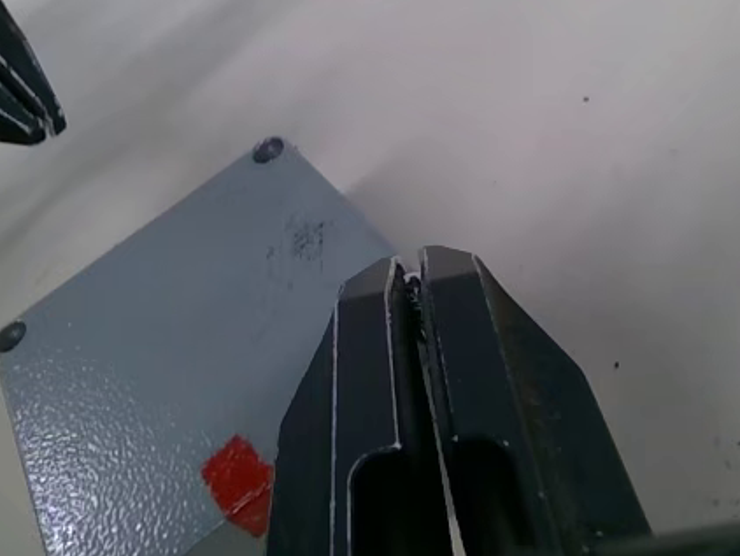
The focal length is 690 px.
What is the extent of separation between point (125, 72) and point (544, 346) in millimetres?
219

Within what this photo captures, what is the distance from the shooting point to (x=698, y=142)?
17.5cm

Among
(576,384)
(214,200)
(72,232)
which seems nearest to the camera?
(576,384)

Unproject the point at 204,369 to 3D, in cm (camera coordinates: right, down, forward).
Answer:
(-2.7, 1.5, 11.3)

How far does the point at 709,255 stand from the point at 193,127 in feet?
0.512

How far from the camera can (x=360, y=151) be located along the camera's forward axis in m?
0.196

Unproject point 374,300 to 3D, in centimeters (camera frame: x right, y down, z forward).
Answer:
(0.1, 0.3, 10.8)

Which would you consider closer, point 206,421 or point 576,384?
point 576,384

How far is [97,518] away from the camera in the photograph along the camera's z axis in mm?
108

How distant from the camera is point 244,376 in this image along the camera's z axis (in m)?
0.112

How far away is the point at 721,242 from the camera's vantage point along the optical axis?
0.157 m

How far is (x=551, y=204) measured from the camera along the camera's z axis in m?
0.172

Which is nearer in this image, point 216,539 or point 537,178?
point 216,539

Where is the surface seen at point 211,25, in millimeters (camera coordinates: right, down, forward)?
(-60, -96, 254)

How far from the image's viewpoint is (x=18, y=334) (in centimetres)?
13.4

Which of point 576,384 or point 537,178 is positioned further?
point 537,178

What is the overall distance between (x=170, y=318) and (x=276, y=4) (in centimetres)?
17.2

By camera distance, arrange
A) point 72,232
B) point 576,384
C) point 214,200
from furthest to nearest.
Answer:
point 72,232 > point 214,200 > point 576,384

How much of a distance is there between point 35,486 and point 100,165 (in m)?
0.134

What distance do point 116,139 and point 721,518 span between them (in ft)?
0.659

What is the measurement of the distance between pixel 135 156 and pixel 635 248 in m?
0.153

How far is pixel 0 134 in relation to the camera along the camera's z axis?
0.153 m

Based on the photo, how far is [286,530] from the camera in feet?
0.208
